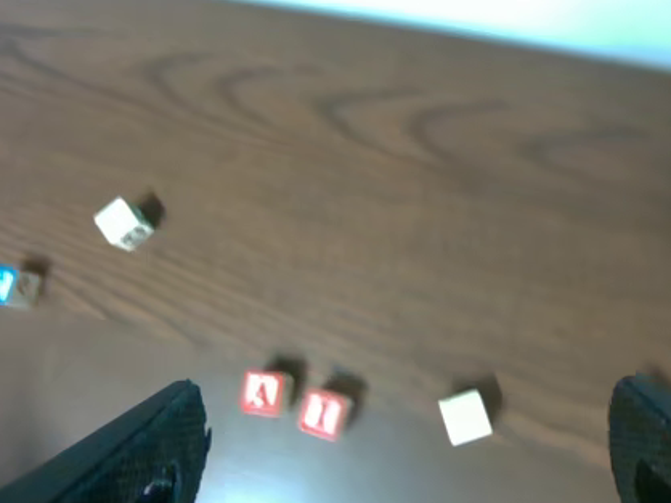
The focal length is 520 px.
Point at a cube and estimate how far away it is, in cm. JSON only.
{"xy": [265, 396], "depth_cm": 40.2}
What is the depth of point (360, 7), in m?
0.537
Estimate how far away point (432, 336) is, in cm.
42.9
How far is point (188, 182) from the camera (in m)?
0.499
